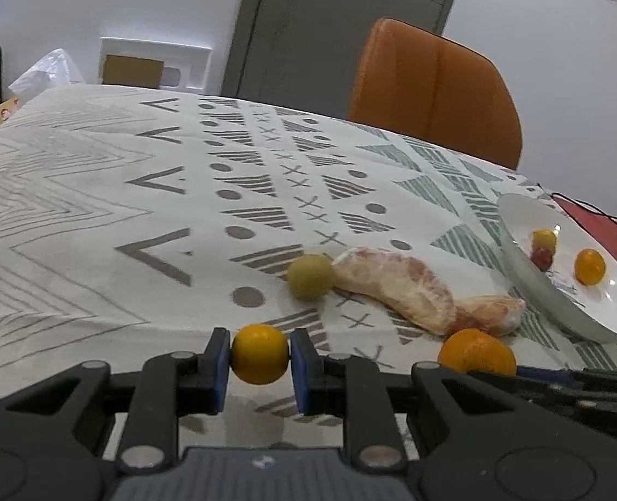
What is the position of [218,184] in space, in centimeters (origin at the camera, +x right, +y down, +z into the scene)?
(-6.6, -4.9, 29.2)

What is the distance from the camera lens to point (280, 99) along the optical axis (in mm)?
1644

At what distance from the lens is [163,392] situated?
0.258 ft

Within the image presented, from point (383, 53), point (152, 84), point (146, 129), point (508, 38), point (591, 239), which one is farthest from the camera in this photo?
point (152, 84)

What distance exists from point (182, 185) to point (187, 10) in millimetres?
1421

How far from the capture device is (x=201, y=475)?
53 millimetres

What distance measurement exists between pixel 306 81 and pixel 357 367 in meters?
1.687

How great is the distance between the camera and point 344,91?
1675mm

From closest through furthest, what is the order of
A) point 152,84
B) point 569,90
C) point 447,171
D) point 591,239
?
point 591,239 < point 447,171 < point 569,90 < point 152,84

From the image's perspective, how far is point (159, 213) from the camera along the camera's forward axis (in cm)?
24.5

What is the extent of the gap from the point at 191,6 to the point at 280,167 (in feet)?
4.525

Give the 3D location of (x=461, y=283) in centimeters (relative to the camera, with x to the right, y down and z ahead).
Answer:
(11.6, 2.5, 29.1)

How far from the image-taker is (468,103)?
0.815m

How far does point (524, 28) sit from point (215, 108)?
4.197 ft

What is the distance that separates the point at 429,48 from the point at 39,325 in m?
0.844

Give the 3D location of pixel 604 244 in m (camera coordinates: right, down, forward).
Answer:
(0.494, -0.006, 0.540)

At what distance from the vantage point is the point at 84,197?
9.32 inches

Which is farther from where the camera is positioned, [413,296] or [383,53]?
[383,53]

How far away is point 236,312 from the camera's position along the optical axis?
20.8cm

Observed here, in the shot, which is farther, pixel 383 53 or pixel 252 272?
pixel 383 53

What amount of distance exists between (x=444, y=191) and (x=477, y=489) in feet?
1.304

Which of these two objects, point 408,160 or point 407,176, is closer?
point 407,176

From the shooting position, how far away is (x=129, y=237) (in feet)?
0.713
